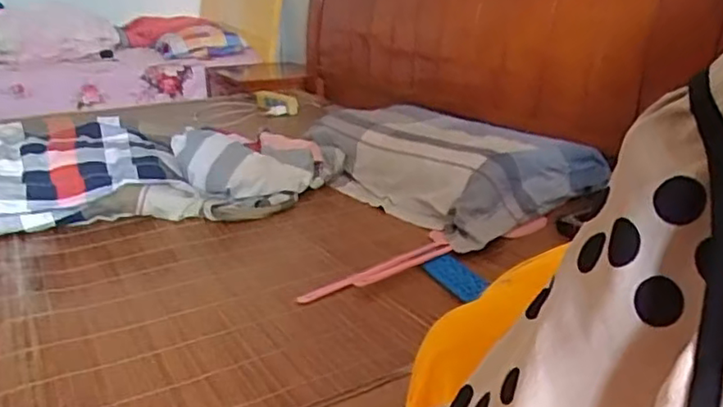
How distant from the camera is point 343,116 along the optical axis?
1.40 metres

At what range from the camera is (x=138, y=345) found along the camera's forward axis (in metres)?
0.77

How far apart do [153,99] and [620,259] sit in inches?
102.93

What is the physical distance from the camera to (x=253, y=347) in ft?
2.44

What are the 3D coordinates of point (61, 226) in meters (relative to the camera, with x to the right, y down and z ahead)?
(-0.551, 0.043, 1.138)

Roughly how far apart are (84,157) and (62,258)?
221 mm

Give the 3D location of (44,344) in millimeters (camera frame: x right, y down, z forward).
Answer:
(-392, 174, 765)

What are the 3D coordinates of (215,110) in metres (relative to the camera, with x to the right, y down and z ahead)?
(-0.491, -0.312, 2.077)

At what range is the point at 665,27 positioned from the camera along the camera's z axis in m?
1.15

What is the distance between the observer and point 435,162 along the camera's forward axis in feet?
3.71

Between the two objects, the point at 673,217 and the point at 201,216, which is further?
the point at 201,216

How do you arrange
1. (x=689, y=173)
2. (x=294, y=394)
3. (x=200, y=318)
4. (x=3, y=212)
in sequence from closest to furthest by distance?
(x=689, y=173) < (x=294, y=394) < (x=200, y=318) < (x=3, y=212)

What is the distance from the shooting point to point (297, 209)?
1.19 meters

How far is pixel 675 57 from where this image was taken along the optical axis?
1177mm

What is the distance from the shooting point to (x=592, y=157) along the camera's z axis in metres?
1.18

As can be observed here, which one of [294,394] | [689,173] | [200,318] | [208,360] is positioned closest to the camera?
[689,173]

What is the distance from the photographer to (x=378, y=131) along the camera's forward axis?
4.351 ft

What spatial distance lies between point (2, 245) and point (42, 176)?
0.454 ft

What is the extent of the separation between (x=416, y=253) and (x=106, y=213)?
60.6cm

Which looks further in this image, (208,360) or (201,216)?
(201,216)

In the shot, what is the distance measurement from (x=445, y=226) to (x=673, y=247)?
86.5 centimetres

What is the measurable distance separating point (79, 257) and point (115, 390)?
1.383ft

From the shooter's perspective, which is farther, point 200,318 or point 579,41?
point 579,41
